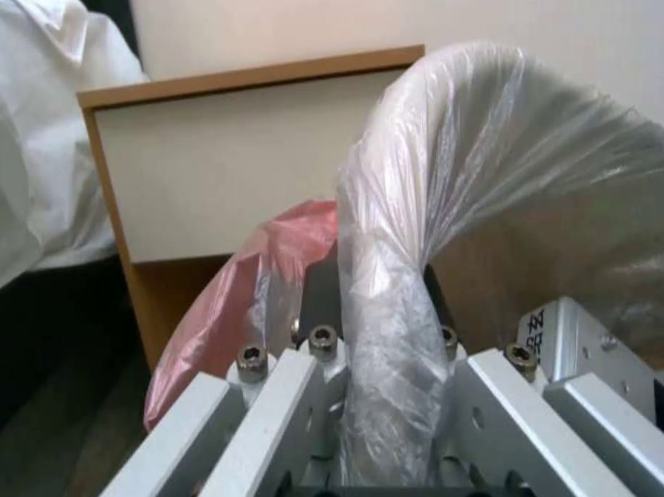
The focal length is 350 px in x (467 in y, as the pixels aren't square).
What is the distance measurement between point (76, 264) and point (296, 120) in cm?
31.7

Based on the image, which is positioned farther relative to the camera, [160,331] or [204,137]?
[160,331]

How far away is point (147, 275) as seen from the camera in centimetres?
47.2

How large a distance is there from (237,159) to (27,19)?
0.30 m

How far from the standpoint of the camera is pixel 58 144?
447mm

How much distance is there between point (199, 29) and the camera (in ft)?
2.18

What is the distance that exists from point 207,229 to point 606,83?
73.6cm

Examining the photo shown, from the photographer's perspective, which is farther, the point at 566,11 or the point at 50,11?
the point at 566,11

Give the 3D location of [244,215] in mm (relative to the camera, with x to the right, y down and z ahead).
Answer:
(-104, -30, 421)

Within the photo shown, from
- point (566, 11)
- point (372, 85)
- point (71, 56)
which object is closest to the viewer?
point (372, 85)

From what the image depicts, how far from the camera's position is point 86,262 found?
0.46m

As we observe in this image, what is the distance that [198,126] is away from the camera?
391mm

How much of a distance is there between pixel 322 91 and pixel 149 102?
0.19 metres

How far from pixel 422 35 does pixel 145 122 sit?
0.49 meters

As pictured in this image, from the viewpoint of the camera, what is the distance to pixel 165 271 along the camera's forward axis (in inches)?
19.80

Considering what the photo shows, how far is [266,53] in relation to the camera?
0.67m

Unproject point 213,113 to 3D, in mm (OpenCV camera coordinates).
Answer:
(-130, -111, 385)

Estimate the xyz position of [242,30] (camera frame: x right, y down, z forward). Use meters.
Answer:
(-0.169, -0.309, 0.663)

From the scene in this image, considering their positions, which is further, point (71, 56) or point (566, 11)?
point (566, 11)

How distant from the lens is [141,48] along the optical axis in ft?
2.23

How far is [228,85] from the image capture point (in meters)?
0.37

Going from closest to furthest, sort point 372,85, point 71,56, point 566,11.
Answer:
1. point 372,85
2. point 71,56
3. point 566,11

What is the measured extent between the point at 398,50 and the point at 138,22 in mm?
566
